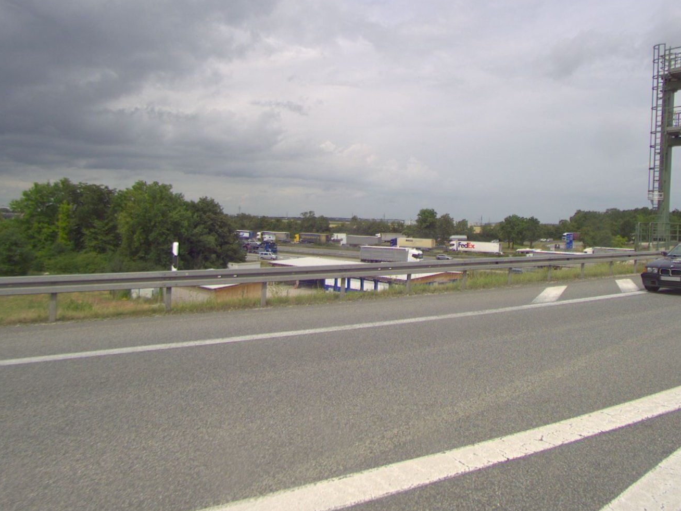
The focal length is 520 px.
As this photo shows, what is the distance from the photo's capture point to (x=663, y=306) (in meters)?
10.2

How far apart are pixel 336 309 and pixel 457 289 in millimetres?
5047

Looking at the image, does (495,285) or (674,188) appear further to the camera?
(674,188)

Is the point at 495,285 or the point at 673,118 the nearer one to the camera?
the point at 495,285

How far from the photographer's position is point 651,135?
85.0ft

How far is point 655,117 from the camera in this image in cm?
2610

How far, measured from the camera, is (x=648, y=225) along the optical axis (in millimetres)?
27588

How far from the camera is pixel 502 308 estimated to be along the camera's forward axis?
1001 centimetres

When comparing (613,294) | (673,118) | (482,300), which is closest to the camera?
(482,300)

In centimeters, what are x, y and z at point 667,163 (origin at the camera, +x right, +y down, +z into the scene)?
(1675, -451, 2594)

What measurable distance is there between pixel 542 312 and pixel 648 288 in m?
5.88

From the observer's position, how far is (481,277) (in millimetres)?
15978

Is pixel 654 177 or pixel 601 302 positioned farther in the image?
pixel 654 177

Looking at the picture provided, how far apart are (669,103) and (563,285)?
18697 mm

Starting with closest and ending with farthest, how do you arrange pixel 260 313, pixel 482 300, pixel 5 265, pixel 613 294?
1. pixel 260 313
2. pixel 482 300
3. pixel 613 294
4. pixel 5 265

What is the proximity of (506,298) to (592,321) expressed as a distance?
2.93 meters

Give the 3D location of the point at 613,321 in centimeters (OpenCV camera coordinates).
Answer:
(451, 104, 850)

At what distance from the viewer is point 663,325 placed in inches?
319

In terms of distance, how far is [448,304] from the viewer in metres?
10.5

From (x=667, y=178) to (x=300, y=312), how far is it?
25.2 m

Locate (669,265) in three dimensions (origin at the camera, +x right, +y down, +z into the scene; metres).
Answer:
(8.24, 0.24, 12.80)

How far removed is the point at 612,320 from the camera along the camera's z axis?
8.66 metres

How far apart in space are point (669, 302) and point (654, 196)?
1847 cm
